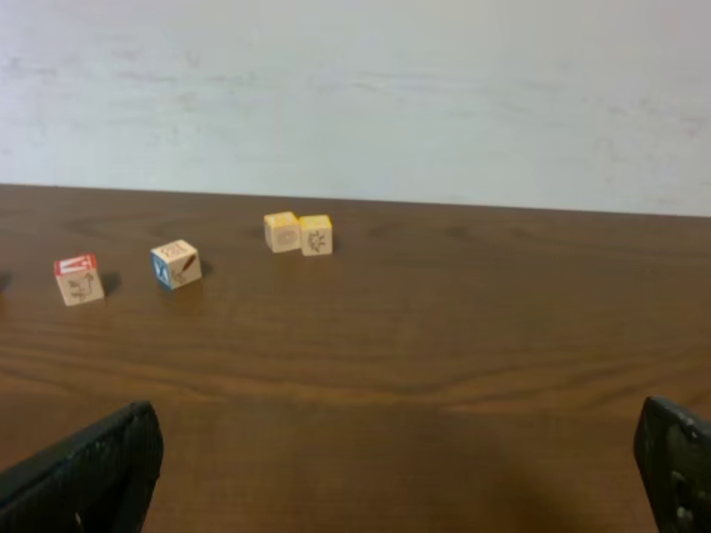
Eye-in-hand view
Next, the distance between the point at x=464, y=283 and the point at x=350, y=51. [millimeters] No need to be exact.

A string stretched from the point at x=464, y=283 to the point at x=350, y=51 would measure 283 mm.

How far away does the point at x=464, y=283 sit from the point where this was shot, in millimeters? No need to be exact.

In this image, the depth of the point at x=464, y=283 is roughly 441 mm.

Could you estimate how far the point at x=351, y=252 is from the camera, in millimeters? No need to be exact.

The distance from the camera to the point at x=351, y=252 comes out to 492 mm.

